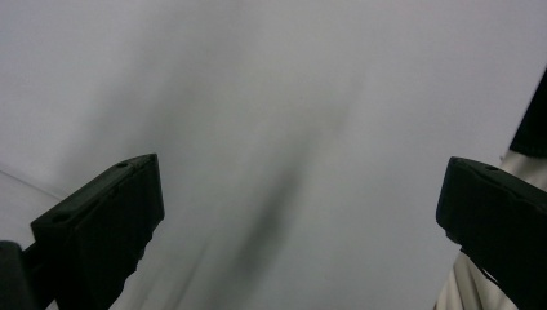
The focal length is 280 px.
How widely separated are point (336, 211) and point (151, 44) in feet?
0.498

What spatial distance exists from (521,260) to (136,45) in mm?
193

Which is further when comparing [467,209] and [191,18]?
[191,18]

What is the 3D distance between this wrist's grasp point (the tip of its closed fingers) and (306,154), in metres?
0.063

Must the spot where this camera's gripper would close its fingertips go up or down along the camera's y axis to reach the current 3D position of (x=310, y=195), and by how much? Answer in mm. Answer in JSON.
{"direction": "down", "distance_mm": 19}

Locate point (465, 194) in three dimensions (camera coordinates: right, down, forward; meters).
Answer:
(0.054, 0.011, 0.078)

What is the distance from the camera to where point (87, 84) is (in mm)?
162

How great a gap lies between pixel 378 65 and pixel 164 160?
0.147m

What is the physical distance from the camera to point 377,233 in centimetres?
17.9

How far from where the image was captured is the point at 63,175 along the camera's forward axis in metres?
0.161

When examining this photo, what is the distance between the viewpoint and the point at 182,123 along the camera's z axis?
0.167 m

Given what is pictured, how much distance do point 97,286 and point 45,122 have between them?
14.2 centimetres

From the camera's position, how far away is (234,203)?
170 mm

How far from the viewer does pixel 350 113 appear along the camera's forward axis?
17.7 centimetres

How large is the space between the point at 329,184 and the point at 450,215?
0.309 ft

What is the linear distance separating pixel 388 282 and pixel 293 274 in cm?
6.3

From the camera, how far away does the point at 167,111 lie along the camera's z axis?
167 millimetres

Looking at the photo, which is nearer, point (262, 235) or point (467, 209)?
point (467, 209)

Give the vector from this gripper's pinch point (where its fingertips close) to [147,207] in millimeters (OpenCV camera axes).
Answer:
(-49, 9, -27)

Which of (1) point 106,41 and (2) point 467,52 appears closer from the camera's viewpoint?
(1) point 106,41

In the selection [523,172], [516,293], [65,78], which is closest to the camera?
[516,293]

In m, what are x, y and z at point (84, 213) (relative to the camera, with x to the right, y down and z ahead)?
(-0.041, 0.013, 0.060)

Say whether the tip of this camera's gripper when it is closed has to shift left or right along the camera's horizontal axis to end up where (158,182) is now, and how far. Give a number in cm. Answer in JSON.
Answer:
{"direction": "left", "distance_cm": 4.8}

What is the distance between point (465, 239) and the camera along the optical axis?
0.259 ft

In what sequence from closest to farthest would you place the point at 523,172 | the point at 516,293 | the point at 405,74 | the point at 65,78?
the point at 516,293 → the point at 65,78 → the point at 405,74 → the point at 523,172

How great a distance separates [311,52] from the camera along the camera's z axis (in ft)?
0.574

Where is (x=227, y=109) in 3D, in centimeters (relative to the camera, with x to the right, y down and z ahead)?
(-2.7, -2.8, 17.0)
